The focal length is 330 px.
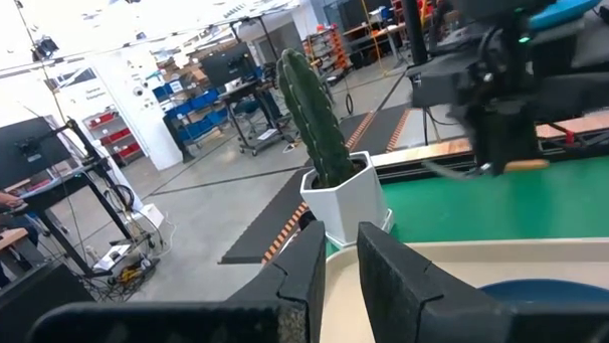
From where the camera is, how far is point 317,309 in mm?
73

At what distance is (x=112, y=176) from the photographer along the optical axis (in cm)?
369.8

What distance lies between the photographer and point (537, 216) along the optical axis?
0.62 m

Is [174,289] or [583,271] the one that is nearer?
[583,271]

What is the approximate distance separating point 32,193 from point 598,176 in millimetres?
4148

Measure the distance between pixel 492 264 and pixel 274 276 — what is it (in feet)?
1.91

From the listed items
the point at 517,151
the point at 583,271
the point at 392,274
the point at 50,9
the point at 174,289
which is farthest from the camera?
the point at 50,9

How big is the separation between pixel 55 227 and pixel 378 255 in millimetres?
4171

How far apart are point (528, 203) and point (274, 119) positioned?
5.51 meters

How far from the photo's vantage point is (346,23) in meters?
6.92

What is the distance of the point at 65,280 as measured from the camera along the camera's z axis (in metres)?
2.49

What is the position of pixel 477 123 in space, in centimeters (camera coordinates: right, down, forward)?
(18.4, -5.1, 34.0)

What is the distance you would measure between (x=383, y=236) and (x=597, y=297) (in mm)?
443

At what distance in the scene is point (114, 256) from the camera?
3.56m

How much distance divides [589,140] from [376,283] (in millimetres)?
959

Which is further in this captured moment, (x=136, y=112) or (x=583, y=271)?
(x=136, y=112)

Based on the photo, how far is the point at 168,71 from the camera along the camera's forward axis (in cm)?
677.7

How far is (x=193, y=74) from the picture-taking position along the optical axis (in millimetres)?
6789

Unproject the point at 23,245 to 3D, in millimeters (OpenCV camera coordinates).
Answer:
(-2370, 628, 2755)

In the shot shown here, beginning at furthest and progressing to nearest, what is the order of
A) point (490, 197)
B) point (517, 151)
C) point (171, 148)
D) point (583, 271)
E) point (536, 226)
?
point (171, 148) → point (490, 197) → point (536, 226) → point (583, 271) → point (517, 151)

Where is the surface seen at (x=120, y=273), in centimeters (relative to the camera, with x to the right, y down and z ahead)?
(-194.1, 107.0, 341.8)

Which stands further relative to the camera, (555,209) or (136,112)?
(136,112)

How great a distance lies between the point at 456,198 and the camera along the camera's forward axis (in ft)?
2.62
